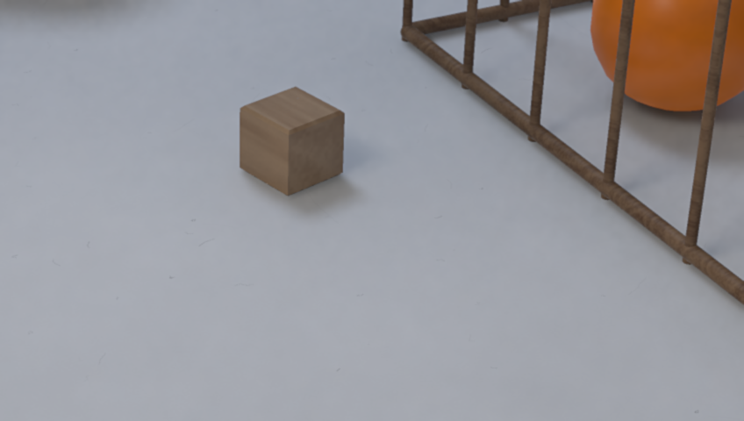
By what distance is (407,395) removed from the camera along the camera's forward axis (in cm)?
57.2

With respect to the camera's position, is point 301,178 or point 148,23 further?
point 148,23

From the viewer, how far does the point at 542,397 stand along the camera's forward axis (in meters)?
0.574

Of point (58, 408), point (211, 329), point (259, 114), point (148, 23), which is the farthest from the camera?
point (148, 23)

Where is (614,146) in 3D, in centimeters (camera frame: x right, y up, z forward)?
(8.5, 2.2, 66.8)

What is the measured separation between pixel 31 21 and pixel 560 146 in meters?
0.235

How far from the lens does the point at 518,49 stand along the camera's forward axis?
784 millimetres

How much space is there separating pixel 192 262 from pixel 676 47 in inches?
7.88

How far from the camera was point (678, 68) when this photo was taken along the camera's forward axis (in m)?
0.706

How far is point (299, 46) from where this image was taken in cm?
77.9

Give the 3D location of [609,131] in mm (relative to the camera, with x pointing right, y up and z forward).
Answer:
(83, 28, 666)

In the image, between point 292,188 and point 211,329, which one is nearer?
point 211,329

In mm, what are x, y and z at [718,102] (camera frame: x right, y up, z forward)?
(131, 41, 724)

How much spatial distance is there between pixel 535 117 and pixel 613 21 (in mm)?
47

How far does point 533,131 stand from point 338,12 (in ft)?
0.444

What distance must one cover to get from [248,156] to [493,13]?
165 mm

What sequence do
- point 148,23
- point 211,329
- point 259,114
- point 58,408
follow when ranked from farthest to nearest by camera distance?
point 148,23, point 259,114, point 211,329, point 58,408

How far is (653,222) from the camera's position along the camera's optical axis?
654mm

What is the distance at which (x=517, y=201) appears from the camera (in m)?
0.676

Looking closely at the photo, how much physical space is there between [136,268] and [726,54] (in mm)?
234

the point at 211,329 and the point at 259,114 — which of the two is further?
the point at 259,114

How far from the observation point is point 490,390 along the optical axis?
57.6cm

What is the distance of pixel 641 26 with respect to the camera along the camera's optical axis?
2.315ft
